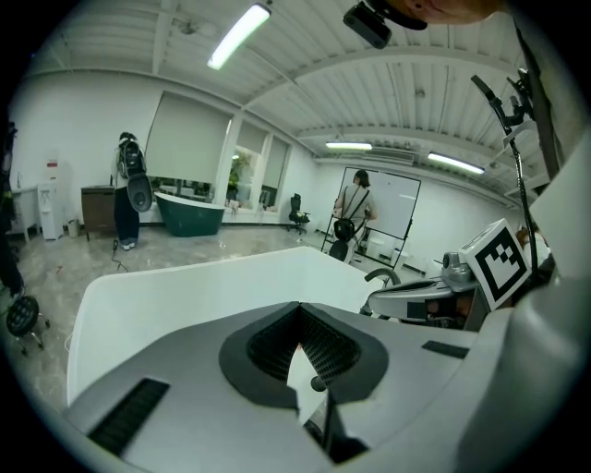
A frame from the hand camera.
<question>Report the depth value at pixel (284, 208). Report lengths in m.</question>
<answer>4.26 m.</answer>
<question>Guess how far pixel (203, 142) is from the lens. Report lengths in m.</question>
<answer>2.16 m.</answer>
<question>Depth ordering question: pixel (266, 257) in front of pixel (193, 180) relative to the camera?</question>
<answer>Yes.</answer>
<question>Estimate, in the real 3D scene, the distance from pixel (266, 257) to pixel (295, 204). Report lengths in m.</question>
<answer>3.34 m.</answer>
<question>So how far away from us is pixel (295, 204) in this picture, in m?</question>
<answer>4.05 m.</answer>
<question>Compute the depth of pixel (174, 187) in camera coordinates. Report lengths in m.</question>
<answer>2.08 m.</answer>
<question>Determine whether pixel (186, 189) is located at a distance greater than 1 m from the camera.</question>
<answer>Yes.</answer>
